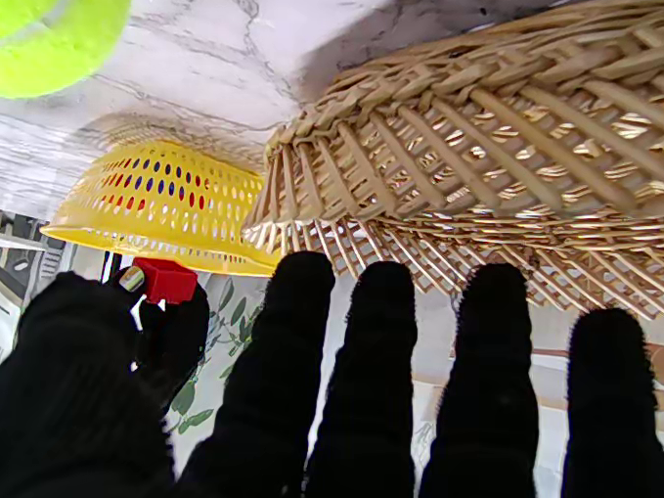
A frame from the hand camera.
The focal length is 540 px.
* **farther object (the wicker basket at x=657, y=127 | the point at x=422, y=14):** the point at x=422, y=14
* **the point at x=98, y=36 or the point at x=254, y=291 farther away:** the point at x=254, y=291
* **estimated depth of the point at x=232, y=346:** 103 cm
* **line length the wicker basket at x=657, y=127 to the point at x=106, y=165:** 34 cm
